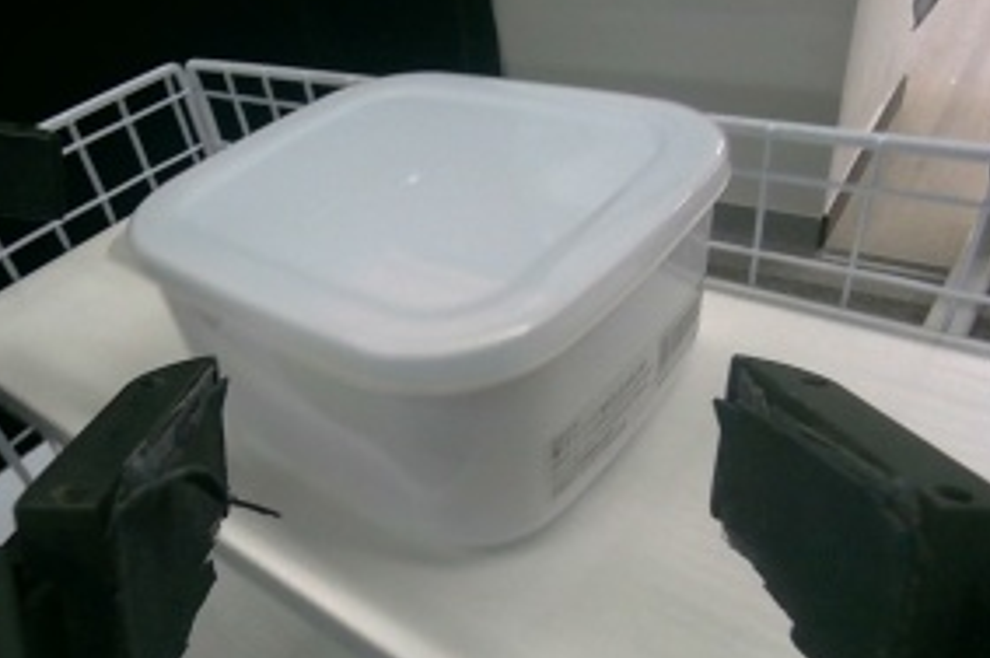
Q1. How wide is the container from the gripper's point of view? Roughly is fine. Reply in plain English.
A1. I'd estimate 13 cm.

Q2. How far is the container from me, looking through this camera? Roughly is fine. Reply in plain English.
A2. Depth: 16 cm.

